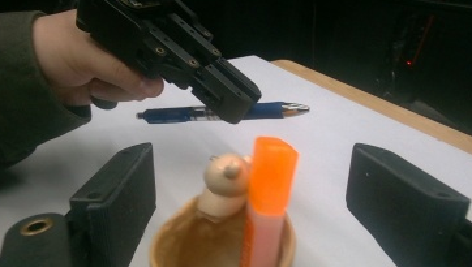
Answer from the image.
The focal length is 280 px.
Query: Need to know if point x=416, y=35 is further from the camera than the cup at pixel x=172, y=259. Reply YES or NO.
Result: YES
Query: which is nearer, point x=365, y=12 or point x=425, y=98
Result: Point x=365, y=12
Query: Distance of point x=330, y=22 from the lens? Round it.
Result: ~1.4 metres
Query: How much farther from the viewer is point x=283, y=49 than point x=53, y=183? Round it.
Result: ~1.2 metres
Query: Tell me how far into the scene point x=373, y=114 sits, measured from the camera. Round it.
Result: ~0.4 metres
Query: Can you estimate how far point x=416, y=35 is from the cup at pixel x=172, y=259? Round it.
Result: ~2.2 metres
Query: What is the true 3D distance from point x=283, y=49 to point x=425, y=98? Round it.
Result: ~1.0 metres
